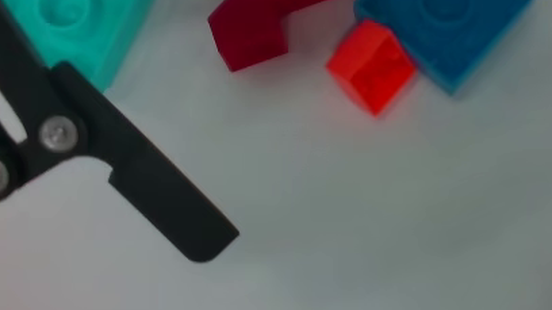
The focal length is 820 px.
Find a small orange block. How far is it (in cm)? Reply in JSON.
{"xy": [370, 65], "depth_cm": 19.3}
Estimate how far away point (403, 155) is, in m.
0.201
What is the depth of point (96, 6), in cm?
19.8
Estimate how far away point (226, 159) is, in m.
0.202
